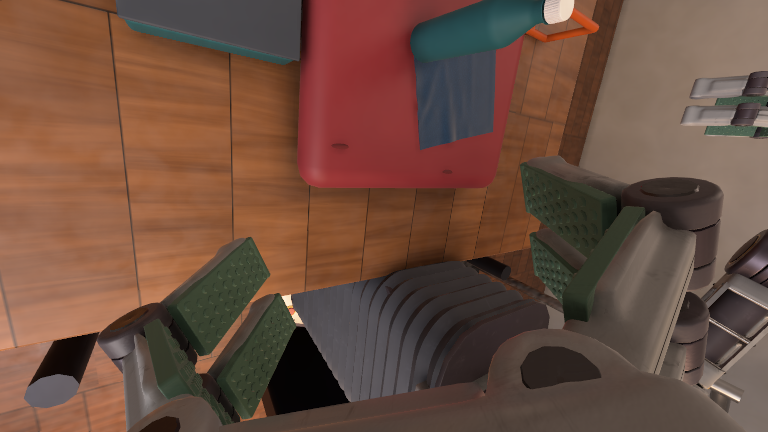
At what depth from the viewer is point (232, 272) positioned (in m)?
0.110

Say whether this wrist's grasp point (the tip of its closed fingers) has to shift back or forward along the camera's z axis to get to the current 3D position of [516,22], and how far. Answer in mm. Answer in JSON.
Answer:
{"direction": "forward", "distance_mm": 199}

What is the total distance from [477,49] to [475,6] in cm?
4.6

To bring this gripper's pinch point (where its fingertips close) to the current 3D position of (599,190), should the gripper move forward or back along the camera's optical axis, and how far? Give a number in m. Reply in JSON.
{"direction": "back", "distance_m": 0.054}

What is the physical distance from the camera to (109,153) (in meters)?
0.359

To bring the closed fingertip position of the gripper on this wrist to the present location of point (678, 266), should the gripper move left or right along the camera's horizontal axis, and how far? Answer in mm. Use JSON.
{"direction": "right", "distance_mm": 47}

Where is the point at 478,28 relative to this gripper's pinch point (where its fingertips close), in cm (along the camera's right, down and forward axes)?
(10.9, -24.1, 22.5)

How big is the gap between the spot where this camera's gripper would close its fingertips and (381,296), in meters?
0.520

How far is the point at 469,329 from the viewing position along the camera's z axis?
474 millimetres

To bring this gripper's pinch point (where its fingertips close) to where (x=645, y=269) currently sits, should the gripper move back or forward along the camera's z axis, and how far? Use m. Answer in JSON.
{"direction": "back", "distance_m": 0.077}

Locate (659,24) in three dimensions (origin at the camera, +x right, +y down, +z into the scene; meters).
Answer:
(2.005, -1.393, 2.148)

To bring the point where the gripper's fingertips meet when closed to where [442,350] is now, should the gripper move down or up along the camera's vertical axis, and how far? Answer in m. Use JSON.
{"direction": "down", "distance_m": 0.199}

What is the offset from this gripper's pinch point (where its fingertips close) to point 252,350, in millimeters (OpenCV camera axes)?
(-53, 34, -18)

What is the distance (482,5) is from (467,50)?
2.03 inches

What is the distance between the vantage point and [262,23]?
0.360 metres

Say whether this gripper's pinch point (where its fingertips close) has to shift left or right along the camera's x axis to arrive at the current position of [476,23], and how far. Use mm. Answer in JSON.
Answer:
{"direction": "right", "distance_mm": 106}

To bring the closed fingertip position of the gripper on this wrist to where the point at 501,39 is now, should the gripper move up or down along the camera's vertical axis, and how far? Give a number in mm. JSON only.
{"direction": "up", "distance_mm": 224}

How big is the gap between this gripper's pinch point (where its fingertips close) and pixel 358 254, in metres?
0.484

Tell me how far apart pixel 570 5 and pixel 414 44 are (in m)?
0.210

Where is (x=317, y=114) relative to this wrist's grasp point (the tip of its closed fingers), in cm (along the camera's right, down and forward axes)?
(-9.8, -16.0, 28.8)
